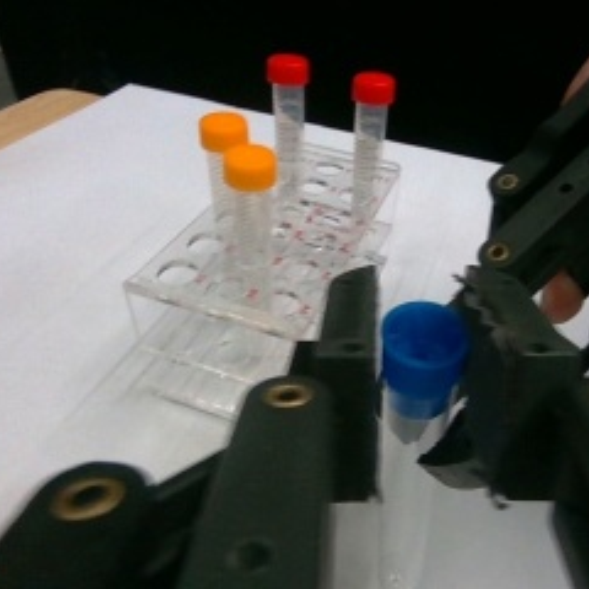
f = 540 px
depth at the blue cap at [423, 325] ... 0.106m
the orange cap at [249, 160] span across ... 0.020m
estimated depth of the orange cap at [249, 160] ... 0.208m
